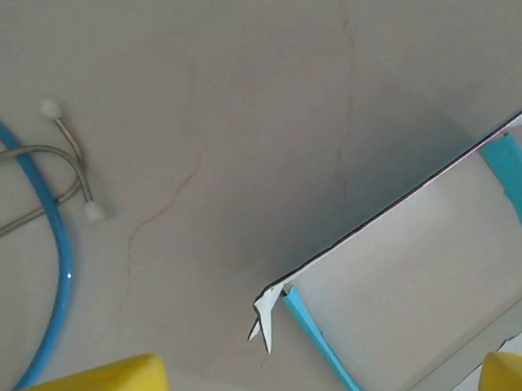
Question: If the gripper visits the blue-tubed metal stethoscope @ <16, 150> and then comes home, is the outward part of the trip rightward as seen from the wrist camera?
Answer: no

Question: Is the blue-tubed metal stethoscope @ <16, 150> inside a full-height crop that spans from the image's left edge to the gripper?
Answer: yes

Question: If the gripper shifted slightly left, as seen from its camera, would its distance to the blue tube @ <64, 286> become smaller or larger?
Answer: smaller

